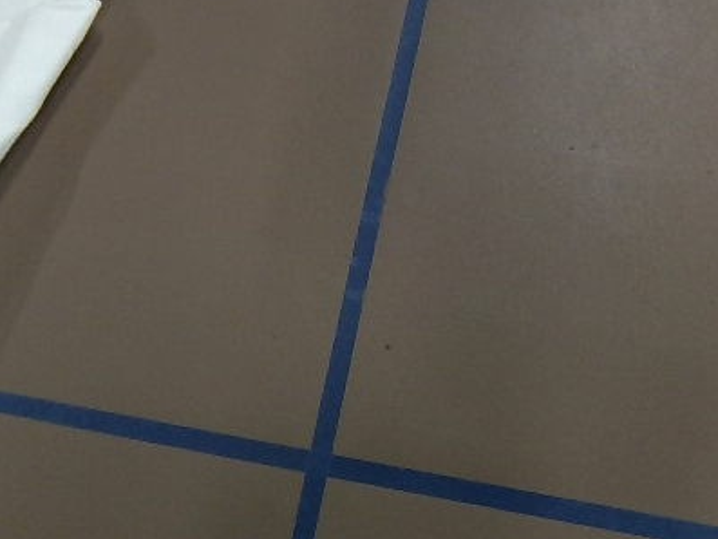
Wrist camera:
Q: please estimate depth for the point at (512,87)
A: 40.8cm
Q: Tell me the distance from the viewpoint to the point at (349,402).
A: 38.7cm
Q: Calculate the distance from the point at (700,69) to the point at (245,373).
A: 26.4cm
Q: What's the camera depth reading for the point at (87,56)?
A: 44.5cm
Q: How far off is the point at (454,277) from the point at (512,87)?
A: 10.0cm
Q: How far is it from the point at (114,375) over to the point at (87,56)?
A: 16.6cm
